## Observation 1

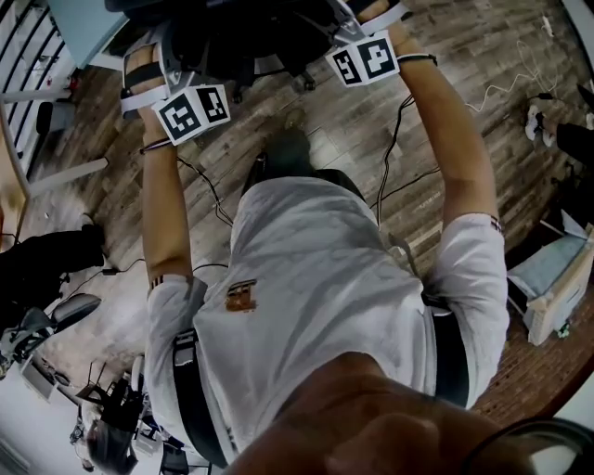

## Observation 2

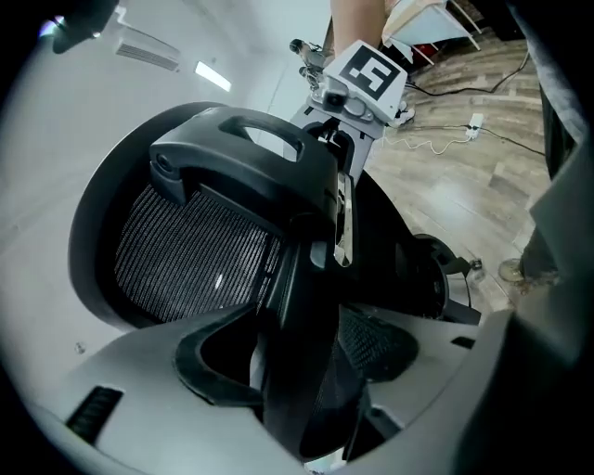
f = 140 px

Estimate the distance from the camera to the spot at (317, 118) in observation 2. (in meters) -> 0.15 m, roughly.
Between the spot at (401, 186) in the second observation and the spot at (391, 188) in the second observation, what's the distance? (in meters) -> It comes to 0.17 m.
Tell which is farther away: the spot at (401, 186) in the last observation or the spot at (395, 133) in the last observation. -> The spot at (395, 133) in the last observation sits farther back.
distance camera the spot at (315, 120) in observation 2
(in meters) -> Estimated at 0.15 m.
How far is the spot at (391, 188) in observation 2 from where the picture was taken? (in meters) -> It's about 1.87 m away.
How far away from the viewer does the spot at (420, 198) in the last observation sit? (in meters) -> Around 1.34 m.
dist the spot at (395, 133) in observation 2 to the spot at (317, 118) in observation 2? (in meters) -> Looks like 3.15 m.
